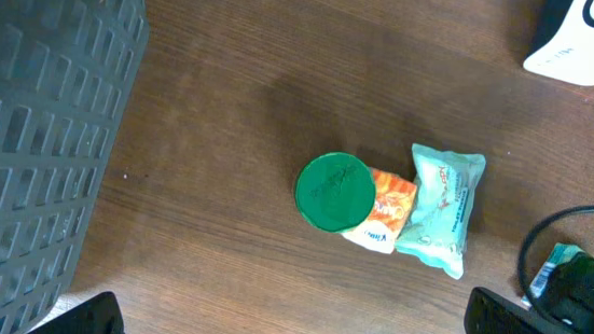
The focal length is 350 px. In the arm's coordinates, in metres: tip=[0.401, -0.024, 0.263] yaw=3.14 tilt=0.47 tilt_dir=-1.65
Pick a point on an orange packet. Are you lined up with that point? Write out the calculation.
Orange packet: at (375, 234)
Going straight down, the gripper lands at: (285, 221)
Error right in the image ≈ 0.087 m
Error up in the image ≈ -0.009 m
Image right, in the arm's axes = (cos(yaw), sin(yaw)) = (cos(3.14), sin(3.14)) = (-1.000, 0.002)
Image up, in the arm's axes = (-sin(yaw), cos(yaw)) = (-0.002, -1.000)
Move = error right × image right + error up × image up = 0.087 × (-1.000, 0.002) + (-0.009) × (-0.002, -1.000) = (-0.087, 0.009) m
Target = tip + move = (0.401, -0.024) + (-0.087, 0.009) = (0.314, -0.015) m
Length of the move = √((-0.087)² + 0.009²) = 0.087 m
Lined up (within 0.02 m)? 0.087 ≥ 0.02, so no
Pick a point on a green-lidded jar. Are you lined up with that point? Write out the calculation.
Green-lidded jar: at (334, 184)
Going straight down, the gripper lands at: (285, 221)
Error right in the image ≈ 0.039 m
Error up in the image ≈ 0.038 m
Image right, in the arm's axes = (cos(yaw), sin(yaw)) = (cos(3.14), sin(3.14)) = (-1.000, 0.002)
Image up, in the arm's axes = (-sin(yaw), cos(yaw)) = (-0.002, -1.000)
Move = error right × image right + error up × image up = 0.039 × (-1.000, 0.002) + 0.038 × (-0.002, -1.000) = (-0.039, -0.038) m
Target = tip + move = (0.401, -0.024) + (-0.039, -0.038) = (0.362, -0.062) m
Length of the move = √((-0.039)² + (-0.038)²) = 0.054 m
Lined up (within 0.02 m)? 0.054 ≥ 0.02, so no
